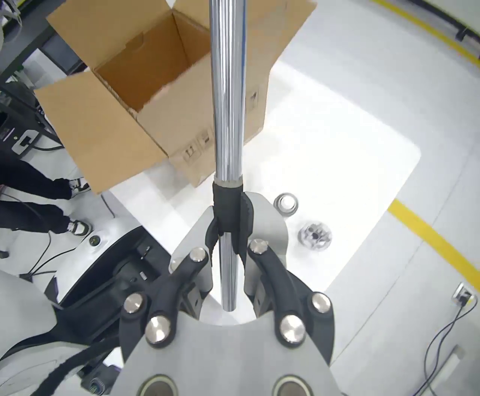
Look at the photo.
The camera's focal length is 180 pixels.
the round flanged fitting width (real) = 58 millimeters
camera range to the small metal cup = 321 millimeters
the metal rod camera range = 82 millimeters
